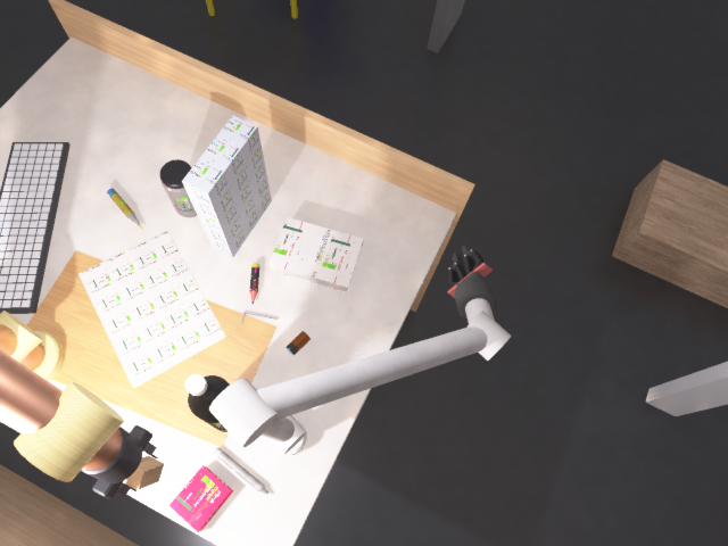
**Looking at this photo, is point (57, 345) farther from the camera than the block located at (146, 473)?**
Yes.

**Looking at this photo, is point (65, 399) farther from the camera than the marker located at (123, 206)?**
No.

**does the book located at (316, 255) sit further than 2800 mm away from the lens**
No.

